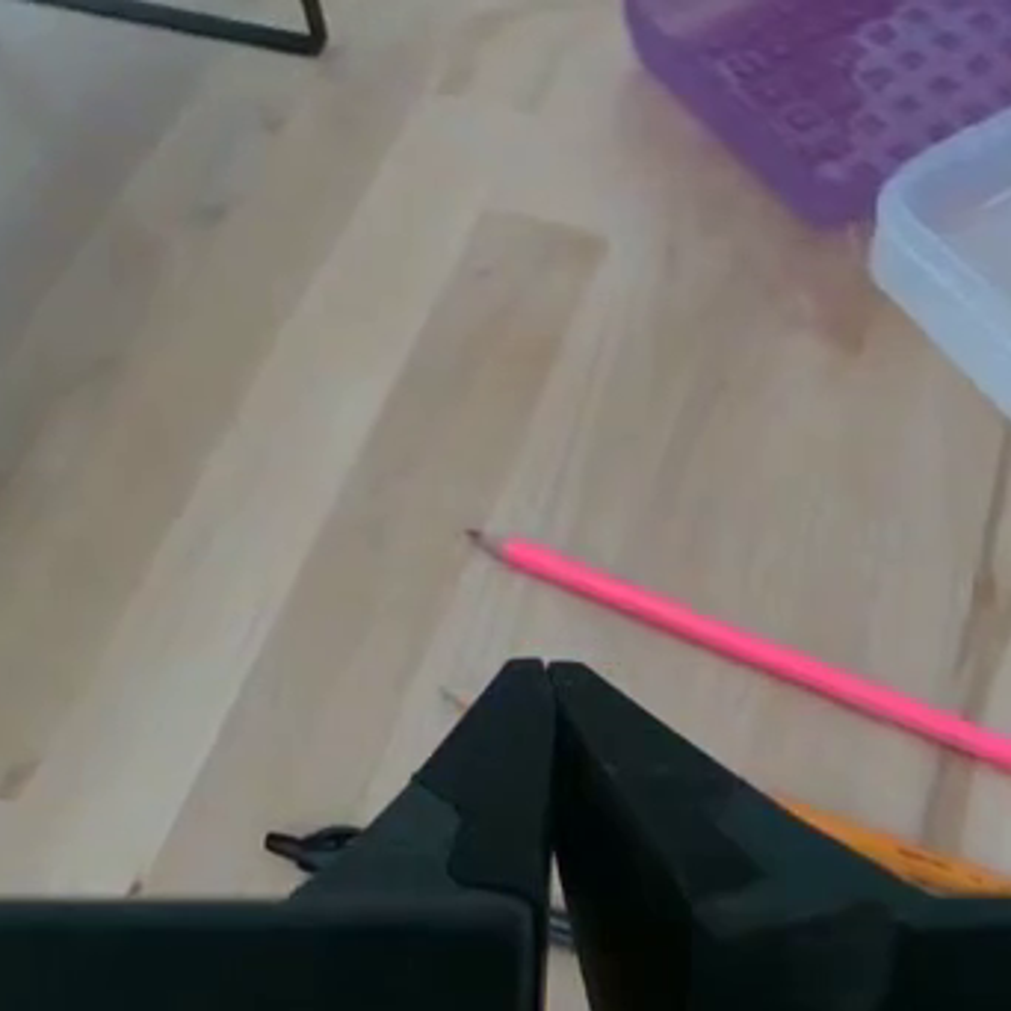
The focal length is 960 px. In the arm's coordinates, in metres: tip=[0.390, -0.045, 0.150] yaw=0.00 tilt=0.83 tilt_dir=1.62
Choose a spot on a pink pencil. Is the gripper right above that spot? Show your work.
Pink pencil: at (536, 560)
Where the gripper would land: (538, 889)
Offset right in the image ≈ 0.003 m
Offset up in the image ≈ 0.092 m
Image right, in the arm's axes = (cos(yaw), sin(yaw)) = (cos(0.00), sin(0.00)) = (1.000, 0.000)
Image up, in the arm's axes = (-sin(yaw), cos(yaw)) = (0.000, 1.000)
Move = offset right · image right + offset up · image up = 0.003 · (1.000, 0.000) + 0.092 · (0.000, 1.000) = (0.003, 0.092) m
Target = tip + move = (0.390, -0.045) + (0.003, 0.092) = (0.393, 0.047) m
Length of the move = √(0.003² + 0.092²) = 0.092 m
Lined up (within 0.02 m)? 0.092 ≥ 0.02, so no
